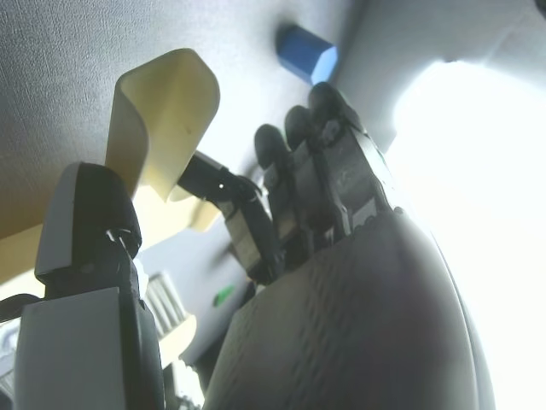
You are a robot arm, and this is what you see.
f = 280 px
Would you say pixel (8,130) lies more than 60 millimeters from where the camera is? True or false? True.
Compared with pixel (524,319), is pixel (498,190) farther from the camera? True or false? False.
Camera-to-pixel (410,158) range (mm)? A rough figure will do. 337 millimeters.
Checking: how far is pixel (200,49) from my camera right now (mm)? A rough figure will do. 161 millimeters.
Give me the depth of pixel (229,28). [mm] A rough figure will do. 168 millimeters.
